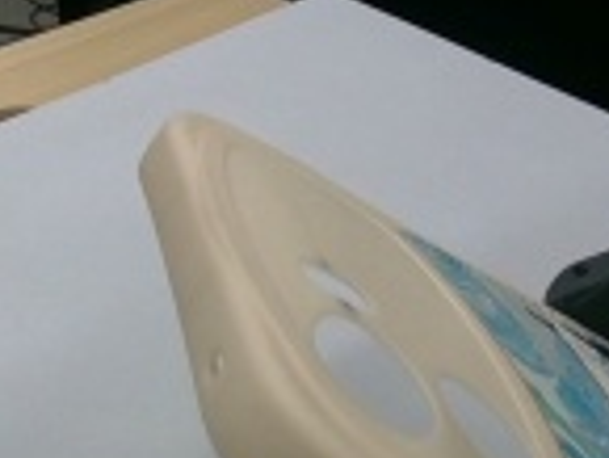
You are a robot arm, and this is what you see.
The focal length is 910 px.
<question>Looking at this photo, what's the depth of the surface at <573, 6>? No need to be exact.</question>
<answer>1.08 metres</answer>
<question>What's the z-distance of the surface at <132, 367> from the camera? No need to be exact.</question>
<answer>0.34 metres</answer>
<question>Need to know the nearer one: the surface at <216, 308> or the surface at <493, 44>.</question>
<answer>the surface at <216, 308></answer>
